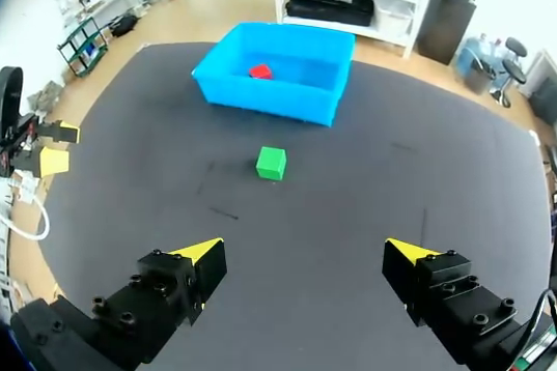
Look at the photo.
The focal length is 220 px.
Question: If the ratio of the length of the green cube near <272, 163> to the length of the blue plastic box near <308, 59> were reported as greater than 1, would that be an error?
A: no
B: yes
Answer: B

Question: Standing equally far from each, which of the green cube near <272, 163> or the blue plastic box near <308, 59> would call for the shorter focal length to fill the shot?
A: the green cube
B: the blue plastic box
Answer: B

